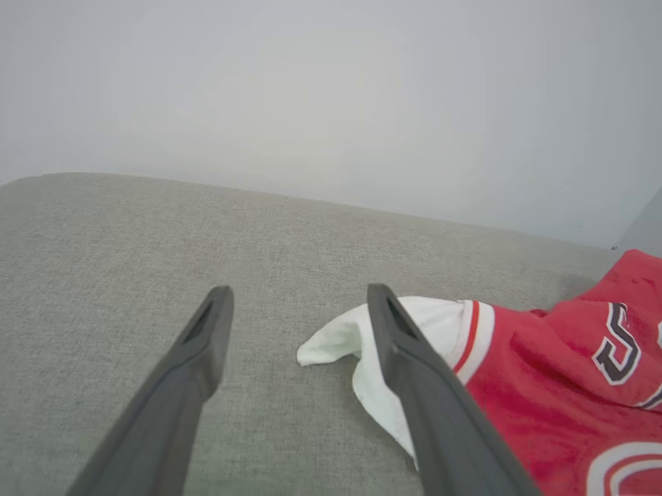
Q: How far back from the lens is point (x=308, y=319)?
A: Somewhere near 9.4 in.
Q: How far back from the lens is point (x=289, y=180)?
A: Somewhere near 21.9 in.
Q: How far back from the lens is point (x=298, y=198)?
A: Somewhere near 14.8 in.
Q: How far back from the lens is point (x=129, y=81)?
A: Somewhere near 17.7 in.
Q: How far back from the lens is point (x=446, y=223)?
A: Somewhere near 14.7 in.
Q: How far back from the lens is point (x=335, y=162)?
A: Somewhere near 21.2 in.
